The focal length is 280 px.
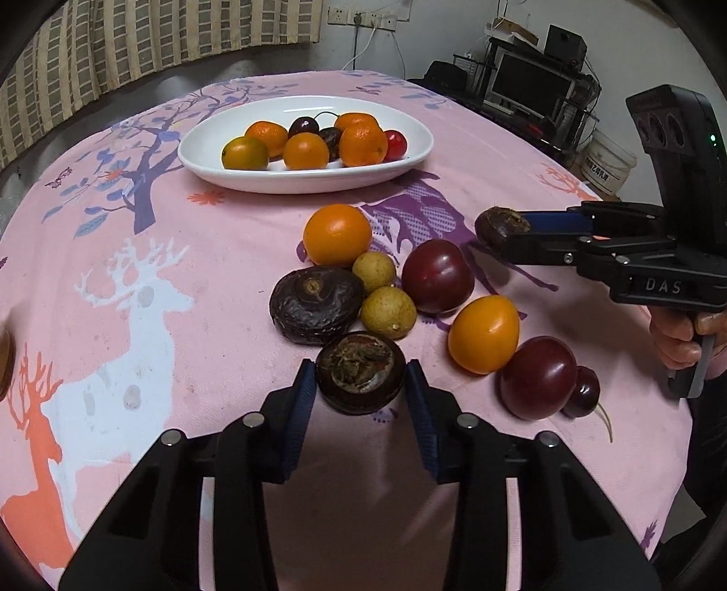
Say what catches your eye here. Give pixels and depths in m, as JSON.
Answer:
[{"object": "pink-clothed desk", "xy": [190, 254], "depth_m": 0.158}]

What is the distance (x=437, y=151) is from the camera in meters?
0.285

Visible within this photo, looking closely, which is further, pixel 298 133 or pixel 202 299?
pixel 298 133

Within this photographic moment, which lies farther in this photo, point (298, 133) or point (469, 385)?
point (298, 133)

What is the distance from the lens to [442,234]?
0.643ft

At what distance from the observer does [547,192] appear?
0.273 metres

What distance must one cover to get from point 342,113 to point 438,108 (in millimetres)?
202

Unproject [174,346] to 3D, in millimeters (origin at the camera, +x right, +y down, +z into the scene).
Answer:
(-99, 27, 121)

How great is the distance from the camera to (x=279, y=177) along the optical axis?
161 mm

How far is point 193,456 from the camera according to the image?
0.060 meters

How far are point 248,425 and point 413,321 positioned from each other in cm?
8.8

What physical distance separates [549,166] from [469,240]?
0.287m

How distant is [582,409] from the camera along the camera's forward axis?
0.341ft

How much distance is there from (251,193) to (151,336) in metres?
0.132

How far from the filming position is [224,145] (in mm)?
244

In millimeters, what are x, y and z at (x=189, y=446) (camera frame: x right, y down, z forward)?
(-51, 44, 62)

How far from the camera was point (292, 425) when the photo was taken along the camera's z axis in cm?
7.9

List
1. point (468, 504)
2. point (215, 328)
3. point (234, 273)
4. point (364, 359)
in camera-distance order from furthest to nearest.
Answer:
point (234, 273)
point (215, 328)
point (364, 359)
point (468, 504)
